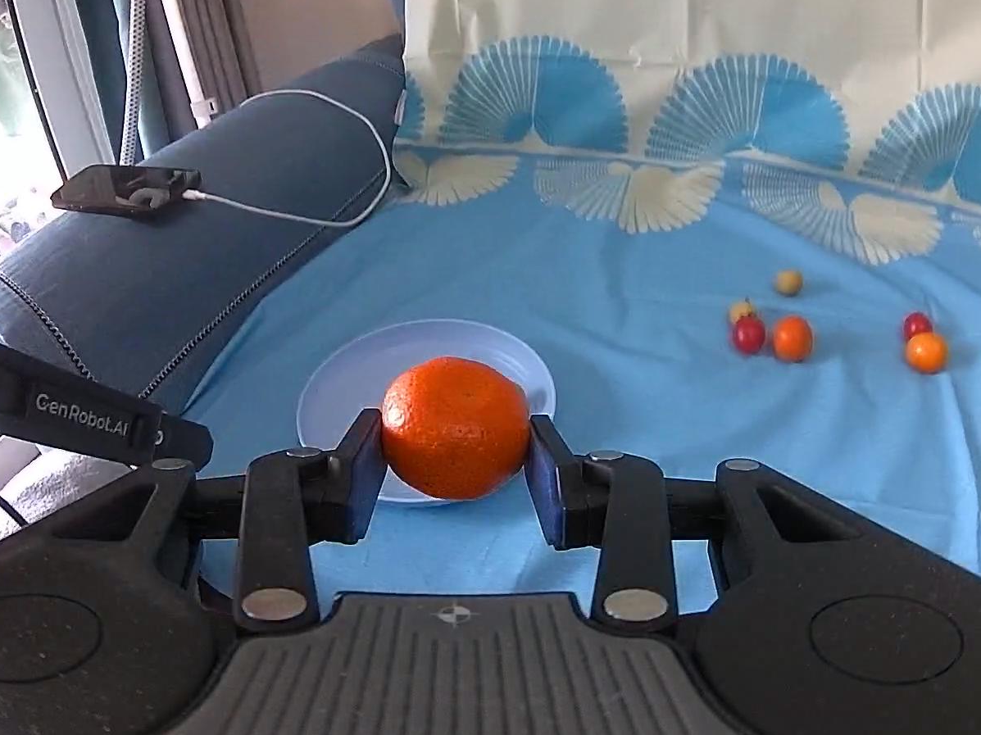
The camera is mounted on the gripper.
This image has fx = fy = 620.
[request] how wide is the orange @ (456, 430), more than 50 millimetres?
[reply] no
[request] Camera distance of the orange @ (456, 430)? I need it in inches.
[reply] 4.7 inches
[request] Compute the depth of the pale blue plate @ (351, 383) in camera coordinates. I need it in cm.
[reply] 49.7 centimetres
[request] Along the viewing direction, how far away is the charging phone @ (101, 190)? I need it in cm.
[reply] 52.0 centimetres
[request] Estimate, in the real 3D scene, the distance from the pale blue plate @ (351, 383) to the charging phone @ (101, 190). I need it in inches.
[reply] 12.2 inches
